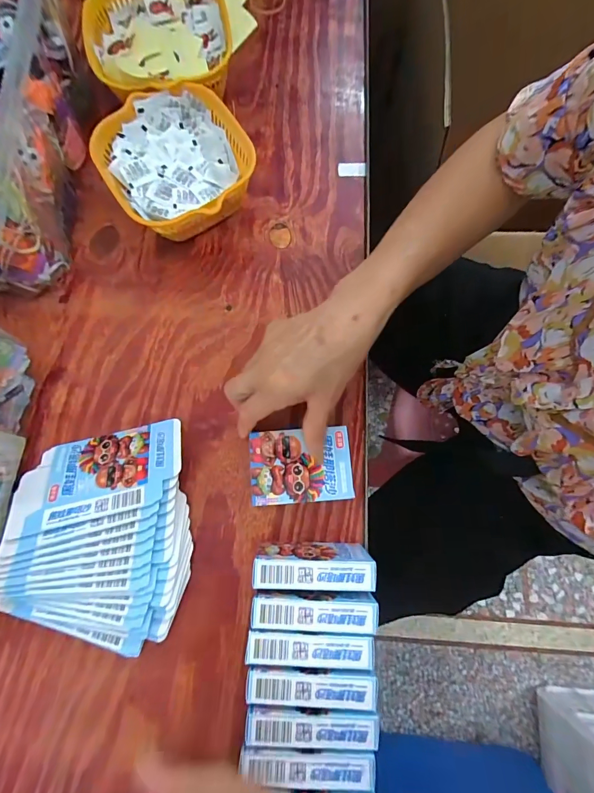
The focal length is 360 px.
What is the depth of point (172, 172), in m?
0.335
